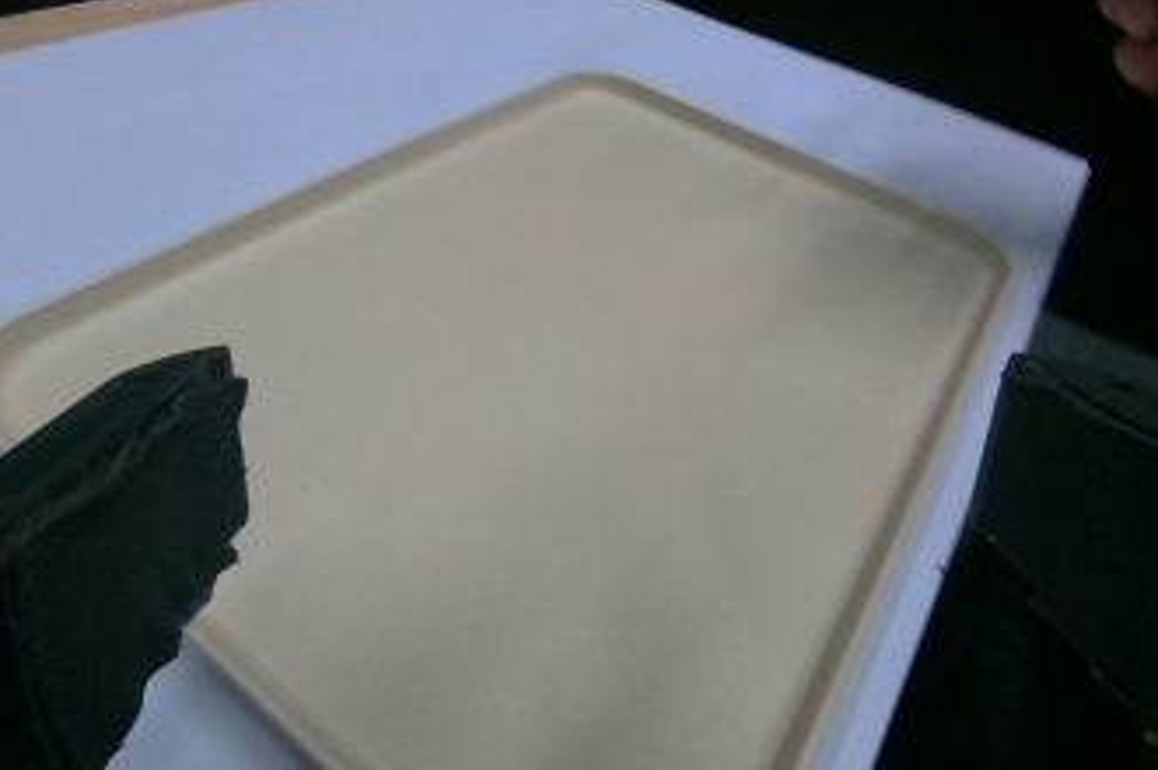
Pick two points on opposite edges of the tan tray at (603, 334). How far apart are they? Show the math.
Real size ≈ 27.2 cm
Edge pixels: (121, 273), (875, 590)
Apparent size = √((875 - 121)² + (590 - 273)²) = 818 px
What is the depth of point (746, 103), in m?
0.494
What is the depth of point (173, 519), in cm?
7.4
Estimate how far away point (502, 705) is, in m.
0.188
